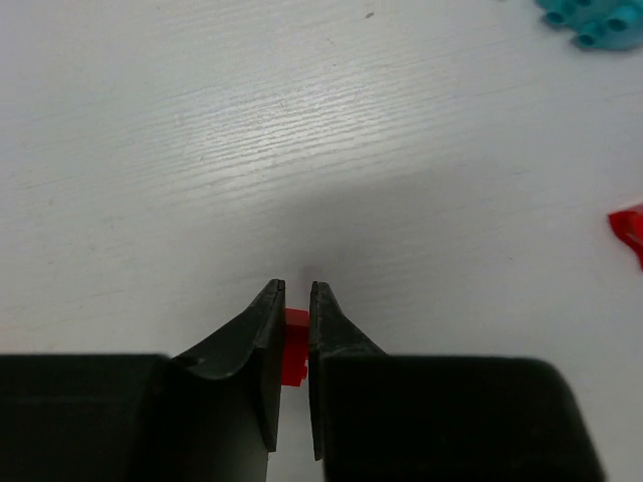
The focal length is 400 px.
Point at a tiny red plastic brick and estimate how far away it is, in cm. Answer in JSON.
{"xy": [295, 350], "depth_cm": 14.0}
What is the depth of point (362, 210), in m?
0.181
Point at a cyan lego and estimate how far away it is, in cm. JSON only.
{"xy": [604, 24], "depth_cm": 15.0}
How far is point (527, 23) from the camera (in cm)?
16.6
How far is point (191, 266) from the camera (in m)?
0.187
